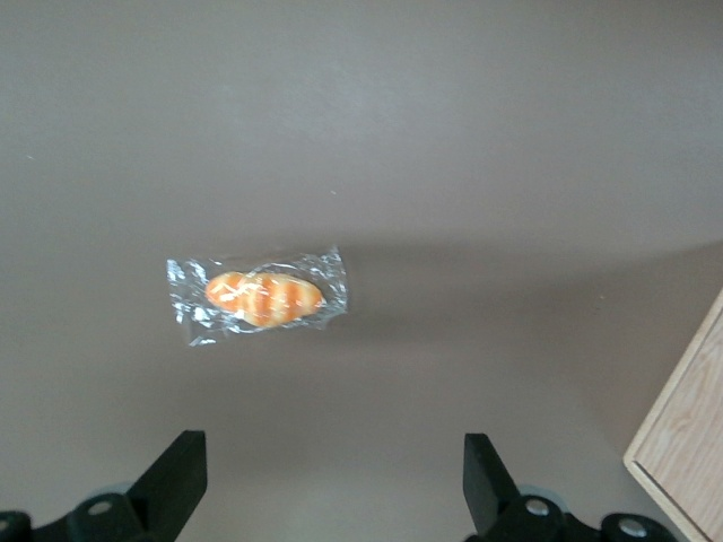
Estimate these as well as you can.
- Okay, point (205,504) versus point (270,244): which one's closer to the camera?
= point (270,244)
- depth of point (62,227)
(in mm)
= 499
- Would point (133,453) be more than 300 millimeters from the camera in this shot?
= Yes
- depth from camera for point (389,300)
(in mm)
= 531
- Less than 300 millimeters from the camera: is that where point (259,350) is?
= No
